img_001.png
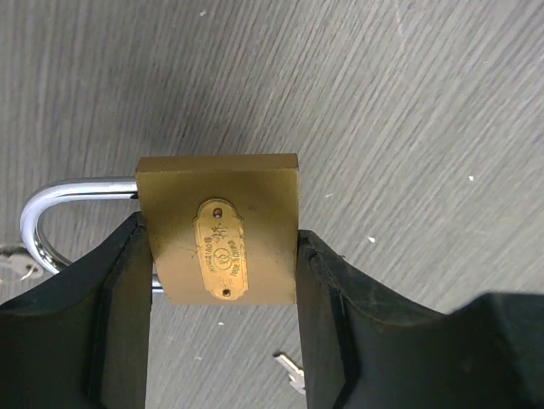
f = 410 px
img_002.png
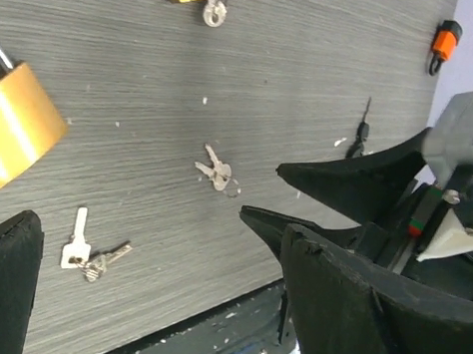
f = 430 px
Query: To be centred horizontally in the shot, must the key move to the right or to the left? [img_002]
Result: Right.
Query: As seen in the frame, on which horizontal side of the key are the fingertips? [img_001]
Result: Right.
